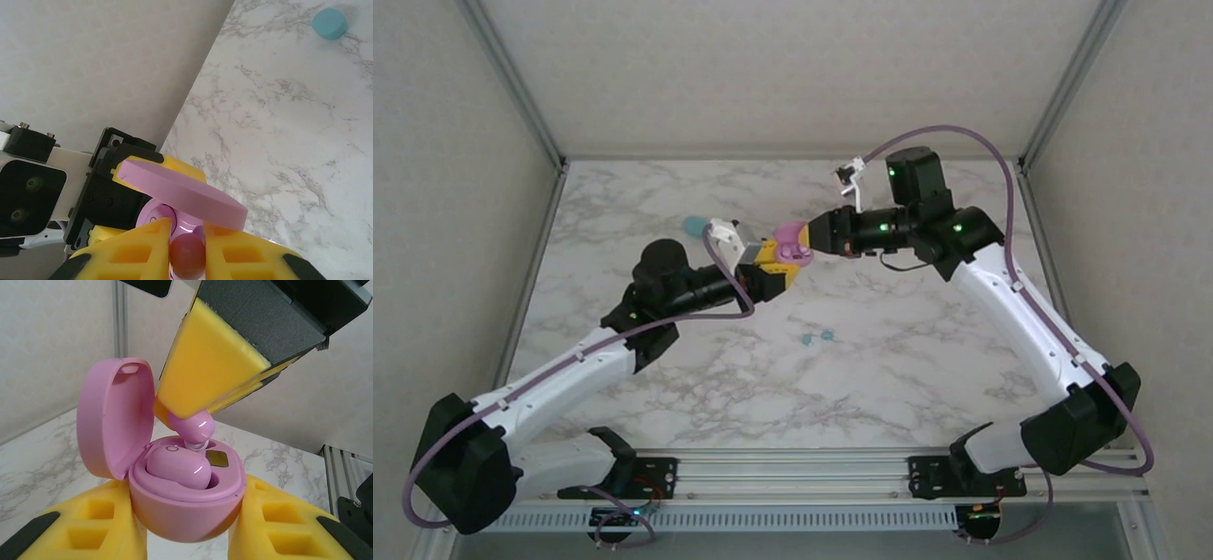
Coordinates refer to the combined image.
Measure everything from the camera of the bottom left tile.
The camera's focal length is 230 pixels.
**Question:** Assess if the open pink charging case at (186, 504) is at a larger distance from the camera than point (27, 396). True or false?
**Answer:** False

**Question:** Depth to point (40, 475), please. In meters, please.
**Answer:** Approximately 0.452 m

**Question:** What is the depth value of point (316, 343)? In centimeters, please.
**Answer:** Approximately 8.5 cm

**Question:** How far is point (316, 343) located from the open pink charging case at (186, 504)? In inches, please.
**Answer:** Approximately 3.0 in

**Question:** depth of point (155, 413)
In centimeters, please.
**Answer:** Approximately 9.9 cm

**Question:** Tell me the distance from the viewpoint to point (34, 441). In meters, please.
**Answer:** Approximately 0.534 m

